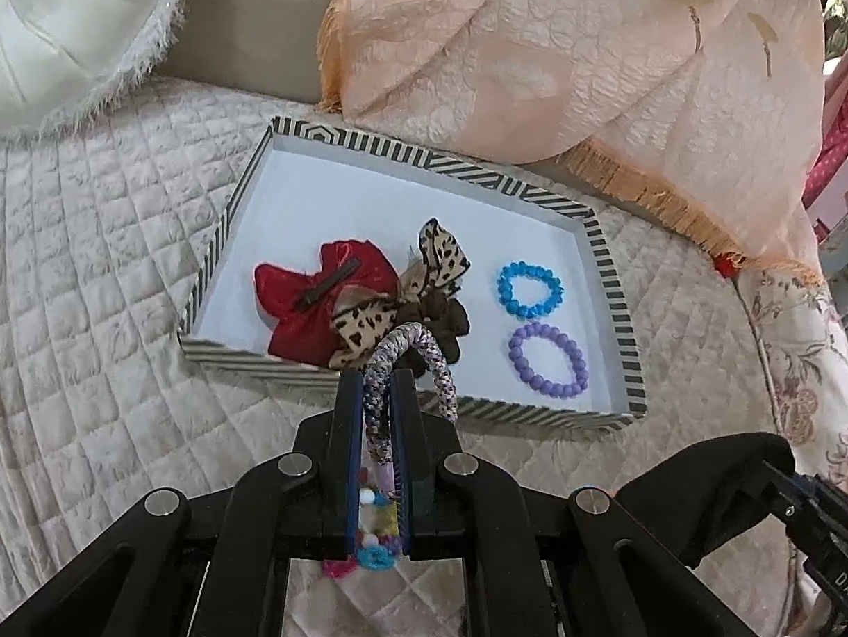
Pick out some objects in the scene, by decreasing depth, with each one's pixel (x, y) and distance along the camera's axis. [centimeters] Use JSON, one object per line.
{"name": "white shallow box", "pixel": [306, 186], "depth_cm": 36.1}
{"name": "blue beaded bracelet", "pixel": [555, 299], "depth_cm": 34.7}
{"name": "purple beaded bracelet", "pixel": [537, 382], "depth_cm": 29.3}
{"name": "brown flower scrunchie", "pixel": [444, 316], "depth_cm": 27.2}
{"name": "red hair bow", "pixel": [303, 305], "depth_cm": 27.1}
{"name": "leopard print hair bow", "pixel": [362, 318], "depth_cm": 24.4}

